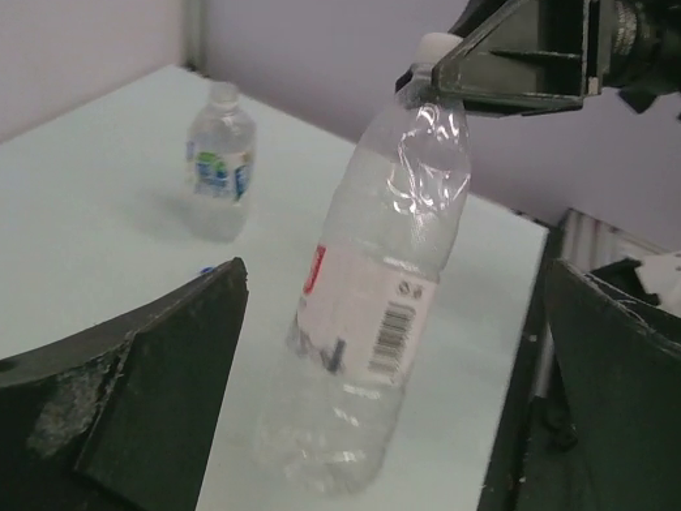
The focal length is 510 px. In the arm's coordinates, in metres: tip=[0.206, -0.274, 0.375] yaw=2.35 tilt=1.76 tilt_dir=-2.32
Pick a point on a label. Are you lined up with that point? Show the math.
Label: at (362, 310)
Spot straight below the gripper: (328, 481)
Error right in the picture ≈ 0.002 m
Error up in the picture ≈ 0.046 m
Picture right, in the arm's axes = (cos(yaw), sin(yaw)) = (cos(2.35), sin(2.35)) = (-0.703, 0.711)
Picture up, in the arm's axes = (-sin(yaw), cos(yaw)) = (-0.711, -0.703)
Move = error right * picture right + error up * picture up = 0.002 * (-0.703, 0.711) + 0.046 * (-0.711, -0.703) = (-0.034, -0.031) m
Goal = tip + move = (0.206, -0.274) + (-0.034, -0.031) = (0.172, -0.305) m
Length of the move = sqrt((-0.034)^2 + (-0.031)^2) = 0.046 m
Lined up (within 0.02 m)? 0.046 >= 0.02, so no
